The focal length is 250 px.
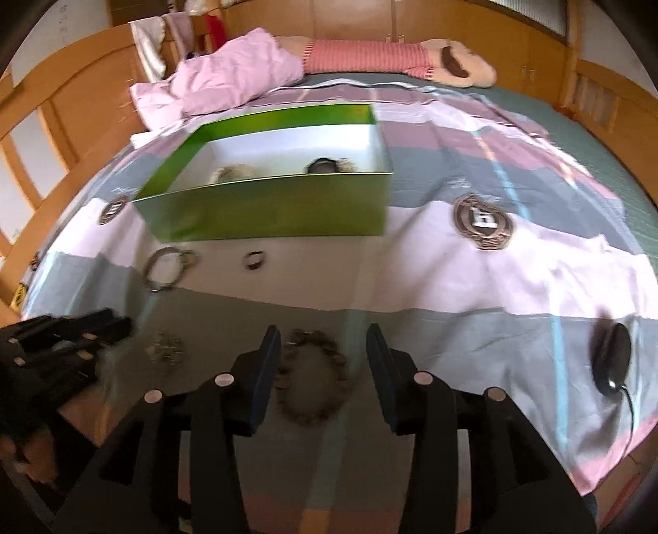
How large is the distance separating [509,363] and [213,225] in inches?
11.92

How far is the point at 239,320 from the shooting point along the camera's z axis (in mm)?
204

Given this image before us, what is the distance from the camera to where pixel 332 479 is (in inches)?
4.79

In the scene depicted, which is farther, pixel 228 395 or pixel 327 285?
pixel 327 285

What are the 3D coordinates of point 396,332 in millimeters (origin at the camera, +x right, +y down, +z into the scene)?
(55, 49, 185)

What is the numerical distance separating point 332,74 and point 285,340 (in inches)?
41.11

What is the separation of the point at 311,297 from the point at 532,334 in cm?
20.2

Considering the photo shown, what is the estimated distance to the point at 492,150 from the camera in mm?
351

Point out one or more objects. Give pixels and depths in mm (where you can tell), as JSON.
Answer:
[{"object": "bead bracelet", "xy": [312, 378]}, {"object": "green box", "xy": [267, 214], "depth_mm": 230}, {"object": "bedspread", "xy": [514, 262], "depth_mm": 209}]

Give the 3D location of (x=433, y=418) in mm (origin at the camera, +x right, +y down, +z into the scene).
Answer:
(29, 40, 55)

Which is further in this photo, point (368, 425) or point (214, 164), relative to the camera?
point (214, 164)

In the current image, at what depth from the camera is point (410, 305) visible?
197 mm

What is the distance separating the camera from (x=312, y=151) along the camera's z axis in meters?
0.363

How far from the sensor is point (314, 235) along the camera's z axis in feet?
0.820

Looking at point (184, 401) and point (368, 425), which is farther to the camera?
point (368, 425)

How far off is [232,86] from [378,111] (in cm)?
43.6

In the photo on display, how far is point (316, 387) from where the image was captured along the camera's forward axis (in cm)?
16.5

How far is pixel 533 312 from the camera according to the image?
6.83 inches
